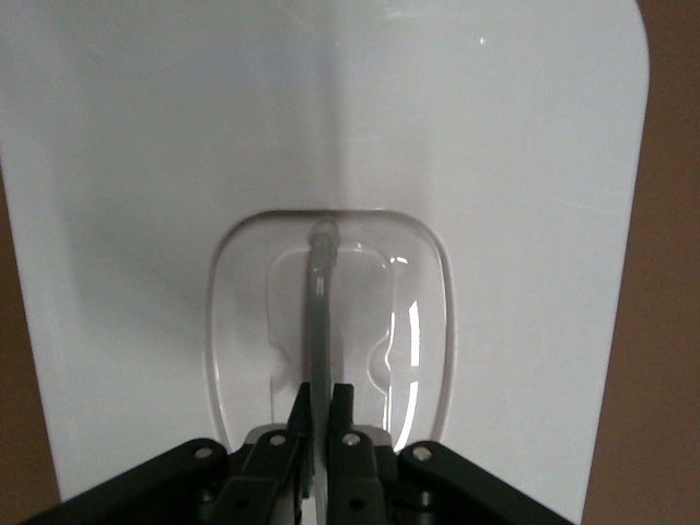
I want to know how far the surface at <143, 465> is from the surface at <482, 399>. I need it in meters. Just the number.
0.168
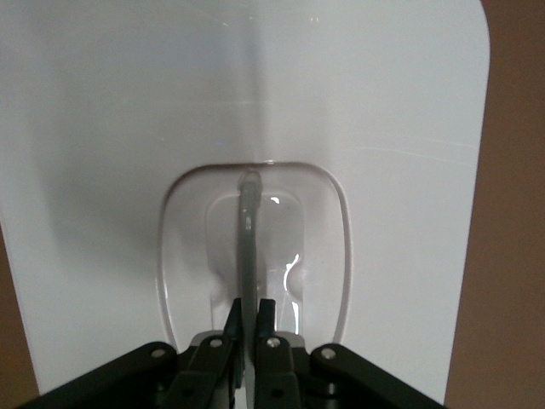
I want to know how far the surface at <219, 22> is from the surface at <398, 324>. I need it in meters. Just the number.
0.216
